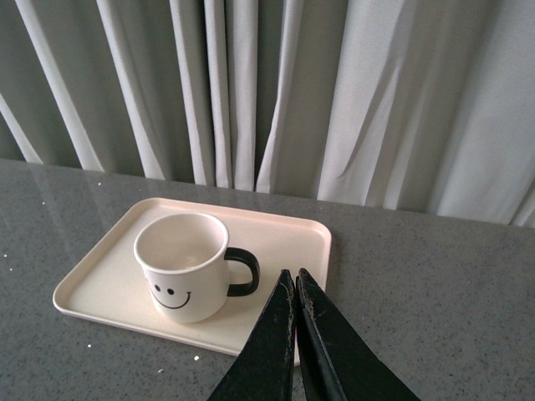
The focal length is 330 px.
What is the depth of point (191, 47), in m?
0.449
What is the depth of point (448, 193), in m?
0.509
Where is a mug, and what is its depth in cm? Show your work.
Pixel: (182, 252)
Opposite edges: (169, 215), (219, 308)
Span in pixels = sqrt((219 - 169)^2 + (308 - 215)^2) = 106 px
Actual span ≈ 11.6 cm
Depth = focal length * actual span / span in pixels = 330 * 11.6 / 106 = 36.1 cm
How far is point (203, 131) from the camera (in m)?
0.531
